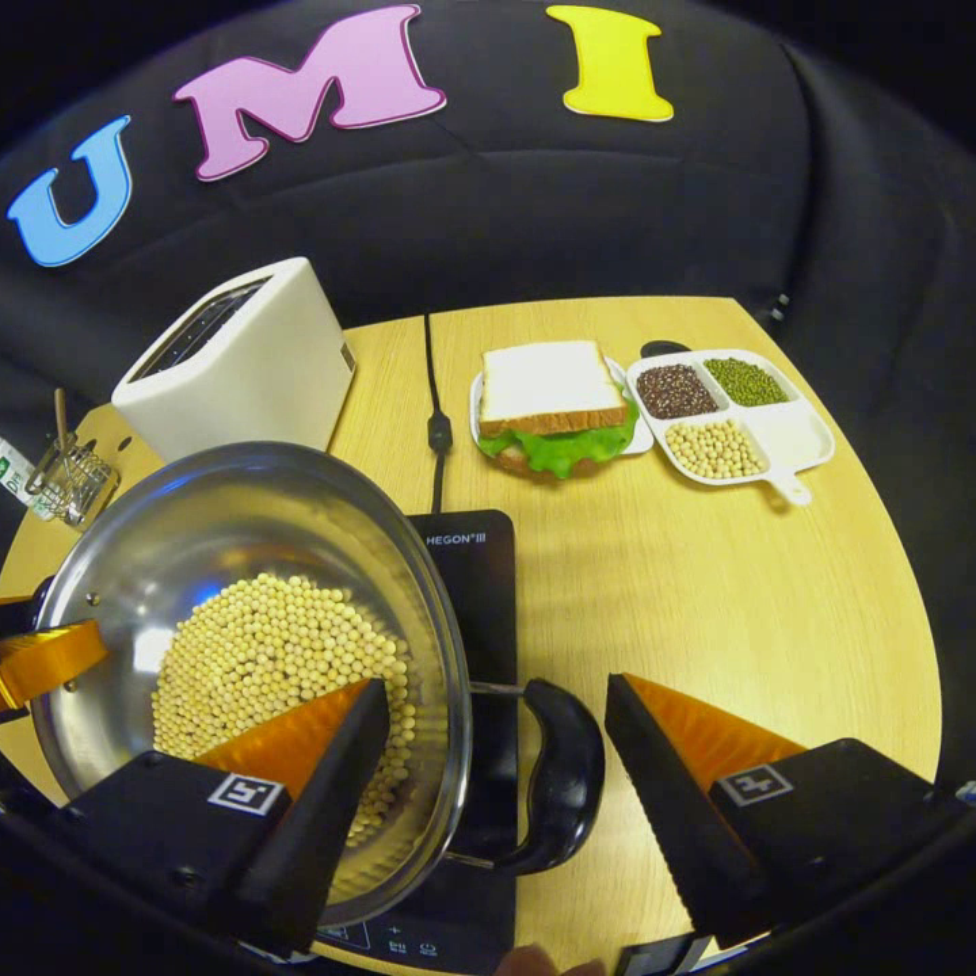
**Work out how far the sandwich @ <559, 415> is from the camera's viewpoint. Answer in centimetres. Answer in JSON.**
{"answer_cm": 29.1}

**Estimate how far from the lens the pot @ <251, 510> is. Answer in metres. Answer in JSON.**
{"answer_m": 0.212}

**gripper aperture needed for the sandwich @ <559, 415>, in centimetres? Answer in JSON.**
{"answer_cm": 11.2}

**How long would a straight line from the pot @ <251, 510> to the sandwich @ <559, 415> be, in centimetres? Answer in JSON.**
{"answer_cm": 20.5}

